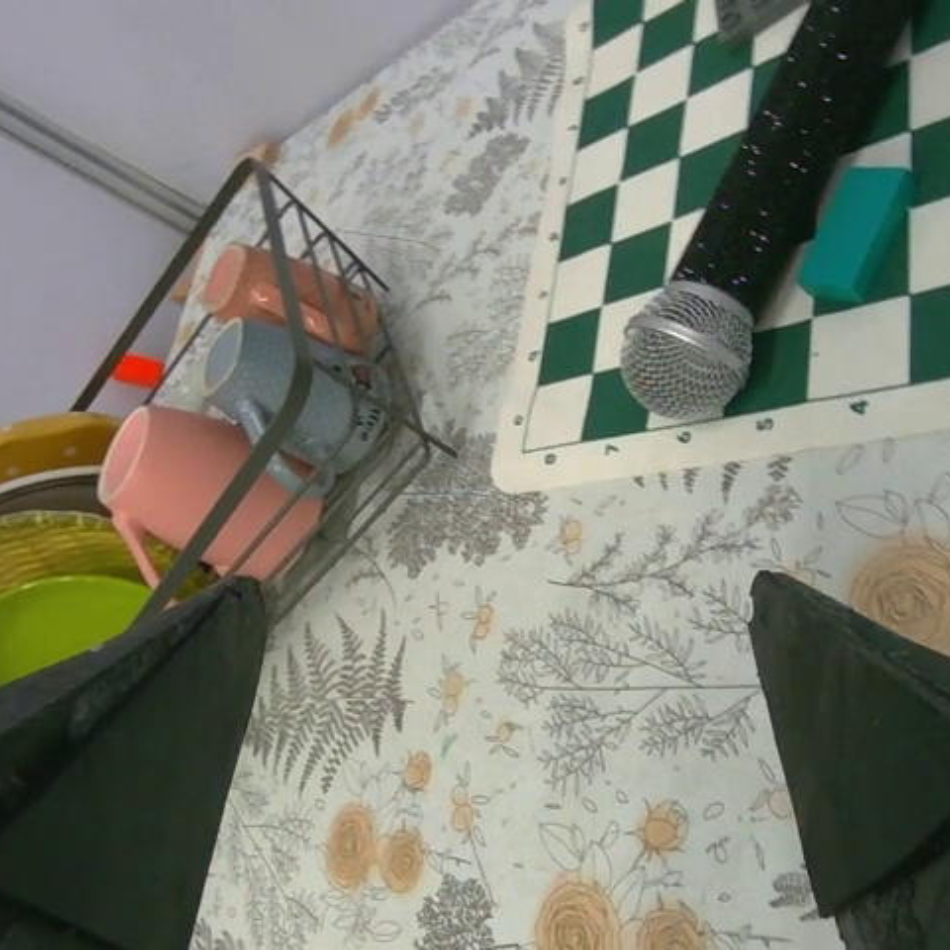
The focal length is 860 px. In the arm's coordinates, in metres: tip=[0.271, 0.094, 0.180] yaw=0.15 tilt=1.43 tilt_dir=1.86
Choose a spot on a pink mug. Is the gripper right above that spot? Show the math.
Pink mug: at (179, 450)
Where the gripper would land: (909, 742)
Gap right in the image ~ -0.297 m
Gap up in the image ~ 0.176 m
Image right, in the arm's axes = (cos(yaw), sin(yaw)) = (cos(0.15), sin(0.15)) = (0.989, 0.149)
Image up, in the arm's axes = (-sin(yaw), cos(yaw)) = (-0.149, 0.989)
Move = gap right * image right + gap up * image up = -0.297 * (0.989, 0.149) + 0.176 * (-0.149, 0.989) = (-0.320, 0.130) m
Goal = tip + move = (0.271, 0.094) + (-0.320, 0.130) = (-0.049, 0.224) m
Distance to move = sqrt((-0.320)**2 + 0.130**2) = 0.345 m
Lined up (within 0.02 m)? 0.345 >= 0.02, so no
